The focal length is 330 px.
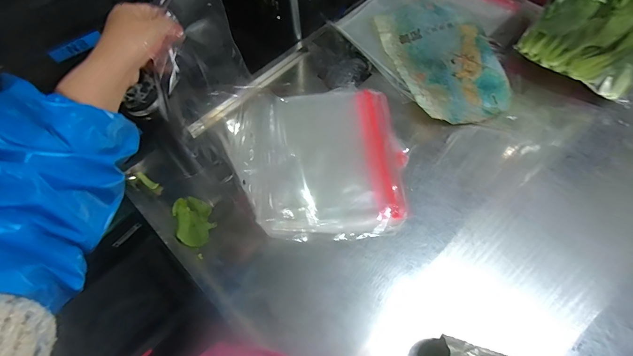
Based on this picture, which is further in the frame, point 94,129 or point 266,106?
point 266,106

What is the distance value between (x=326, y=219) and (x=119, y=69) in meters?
0.395

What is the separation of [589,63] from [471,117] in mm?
228

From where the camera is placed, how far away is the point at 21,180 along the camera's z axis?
10.46 inches

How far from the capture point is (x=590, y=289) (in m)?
0.558

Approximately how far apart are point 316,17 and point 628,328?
920mm

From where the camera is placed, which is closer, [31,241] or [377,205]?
[31,241]

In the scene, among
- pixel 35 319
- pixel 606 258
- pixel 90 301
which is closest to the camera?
pixel 35 319

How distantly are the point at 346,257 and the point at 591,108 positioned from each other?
0.620 m

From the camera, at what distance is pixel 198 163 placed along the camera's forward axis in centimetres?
67.7

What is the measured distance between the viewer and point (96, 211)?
1.123 ft

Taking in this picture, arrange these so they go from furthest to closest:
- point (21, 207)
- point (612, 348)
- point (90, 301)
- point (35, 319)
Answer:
1. point (90, 301)
2. point (612, 348)
3. point (21, 207)
4. point (35, 319)

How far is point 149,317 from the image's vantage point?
0.770 metres

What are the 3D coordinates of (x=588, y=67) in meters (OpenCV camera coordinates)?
(0.537, -0.218, 0.646)

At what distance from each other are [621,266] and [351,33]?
2.429 feet

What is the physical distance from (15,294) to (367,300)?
1.514 ft

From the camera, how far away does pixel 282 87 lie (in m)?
0.838

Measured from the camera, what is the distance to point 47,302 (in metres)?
0.249

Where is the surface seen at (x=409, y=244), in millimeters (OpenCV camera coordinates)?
(171, 123, 600)

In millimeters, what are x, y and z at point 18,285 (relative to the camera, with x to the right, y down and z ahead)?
(-203, 73, 223)

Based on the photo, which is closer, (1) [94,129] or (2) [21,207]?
(2) [21,207]

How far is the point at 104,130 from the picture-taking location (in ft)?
1.053

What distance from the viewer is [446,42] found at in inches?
31.83
